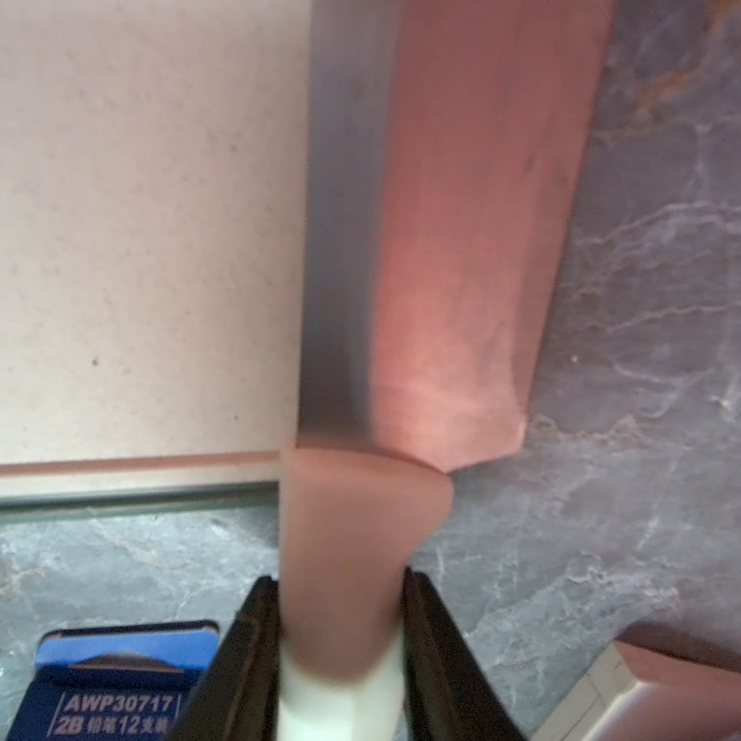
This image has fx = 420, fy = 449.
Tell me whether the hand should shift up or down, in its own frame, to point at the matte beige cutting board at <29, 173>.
up
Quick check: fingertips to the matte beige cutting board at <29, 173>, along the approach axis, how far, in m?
0.008
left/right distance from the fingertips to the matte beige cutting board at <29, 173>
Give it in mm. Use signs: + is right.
-49
